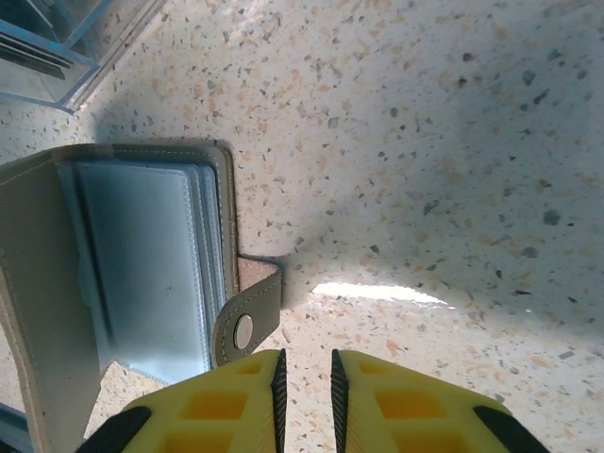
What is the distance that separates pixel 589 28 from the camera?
77 mm

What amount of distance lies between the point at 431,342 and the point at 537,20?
8.9 cm

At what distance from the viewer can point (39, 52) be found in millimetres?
122

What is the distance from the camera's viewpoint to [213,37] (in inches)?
4.62

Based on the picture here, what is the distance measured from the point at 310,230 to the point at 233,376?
5.9cm

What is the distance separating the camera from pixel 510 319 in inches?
4.02

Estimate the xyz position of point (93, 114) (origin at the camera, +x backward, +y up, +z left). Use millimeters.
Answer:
(-153, 48, 88)

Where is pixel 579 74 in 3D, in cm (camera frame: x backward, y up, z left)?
(-8.0, 3.4, -6.0)

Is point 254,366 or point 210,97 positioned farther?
point 210,97

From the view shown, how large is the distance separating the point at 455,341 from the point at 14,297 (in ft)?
0.44

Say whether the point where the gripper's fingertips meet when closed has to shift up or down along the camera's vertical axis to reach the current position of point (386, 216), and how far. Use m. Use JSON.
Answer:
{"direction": "up", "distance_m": 0.039}

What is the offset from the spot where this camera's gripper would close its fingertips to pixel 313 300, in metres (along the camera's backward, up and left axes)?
(-0.038, 0.010, -0.002)

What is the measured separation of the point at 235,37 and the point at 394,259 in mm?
84

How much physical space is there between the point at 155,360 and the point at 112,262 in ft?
0.15

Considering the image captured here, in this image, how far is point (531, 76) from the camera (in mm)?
84

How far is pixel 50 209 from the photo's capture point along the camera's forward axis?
129 mm

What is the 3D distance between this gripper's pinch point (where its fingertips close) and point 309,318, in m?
0.04

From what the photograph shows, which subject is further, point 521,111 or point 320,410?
point 320,410

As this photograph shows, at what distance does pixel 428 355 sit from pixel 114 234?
12.2 centimetres

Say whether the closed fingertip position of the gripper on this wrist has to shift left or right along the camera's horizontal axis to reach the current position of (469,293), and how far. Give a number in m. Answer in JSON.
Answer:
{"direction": "right", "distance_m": 0.046}

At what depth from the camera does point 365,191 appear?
0.11 metres

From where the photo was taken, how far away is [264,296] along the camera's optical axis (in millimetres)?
120

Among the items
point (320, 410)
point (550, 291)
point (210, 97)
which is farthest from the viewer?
point (320, 410)

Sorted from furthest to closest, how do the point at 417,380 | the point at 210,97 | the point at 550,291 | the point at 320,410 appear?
the point at 320,410 → the point at 210,97 → the point at 550,291 → the point at 417,380

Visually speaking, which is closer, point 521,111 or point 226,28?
point 521,111

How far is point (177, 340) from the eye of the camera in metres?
0.15

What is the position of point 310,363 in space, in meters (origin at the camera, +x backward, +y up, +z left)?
(-0.140, -0.051, -0.003)
